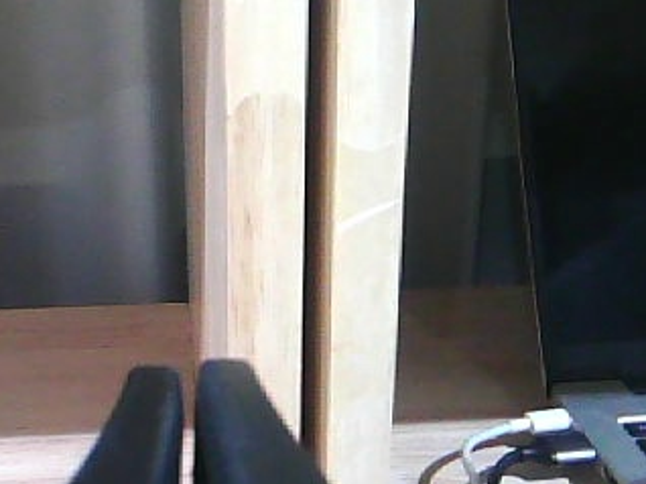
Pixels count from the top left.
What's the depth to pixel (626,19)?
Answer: Depth: 48.8 centimetres.
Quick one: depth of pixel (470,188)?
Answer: Looks like 62.2 centimetres.
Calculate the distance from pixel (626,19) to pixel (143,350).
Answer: Looks like 28.4 centimetres.
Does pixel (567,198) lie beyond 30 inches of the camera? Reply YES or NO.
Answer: NO.
